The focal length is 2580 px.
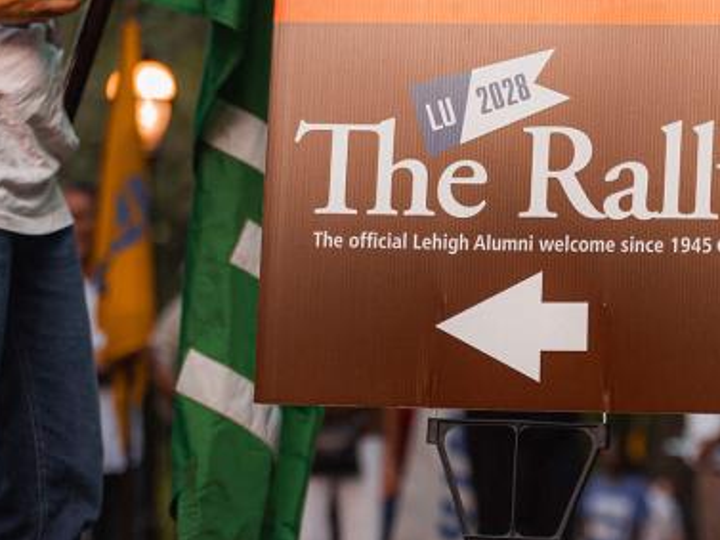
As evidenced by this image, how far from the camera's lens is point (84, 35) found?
5.86 meters

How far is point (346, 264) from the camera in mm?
4853

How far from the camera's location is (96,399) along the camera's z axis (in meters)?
5.42

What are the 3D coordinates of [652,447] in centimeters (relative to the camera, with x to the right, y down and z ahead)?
(310, 188, 2730)

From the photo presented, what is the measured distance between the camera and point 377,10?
4.94 metres

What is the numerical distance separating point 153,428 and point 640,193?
8534 mm

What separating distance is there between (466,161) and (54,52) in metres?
0.97

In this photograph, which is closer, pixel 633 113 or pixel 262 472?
pixel 633 113

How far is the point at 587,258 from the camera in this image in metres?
4.75

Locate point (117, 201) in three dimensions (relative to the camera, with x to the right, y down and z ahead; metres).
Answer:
(-1.03, -0.29, 11.05)

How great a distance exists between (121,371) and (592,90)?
261 inches

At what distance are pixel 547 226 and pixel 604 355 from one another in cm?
26

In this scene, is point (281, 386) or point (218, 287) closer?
point (281, 386)

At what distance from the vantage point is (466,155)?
15.9ft

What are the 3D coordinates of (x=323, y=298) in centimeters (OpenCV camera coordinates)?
(-7, 5, 485)

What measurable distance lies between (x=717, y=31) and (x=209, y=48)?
1486 mm

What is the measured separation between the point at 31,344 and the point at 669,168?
1360 millimetres

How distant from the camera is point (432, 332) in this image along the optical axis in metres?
4.79

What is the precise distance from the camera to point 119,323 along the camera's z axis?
428 inches

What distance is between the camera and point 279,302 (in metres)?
4.87
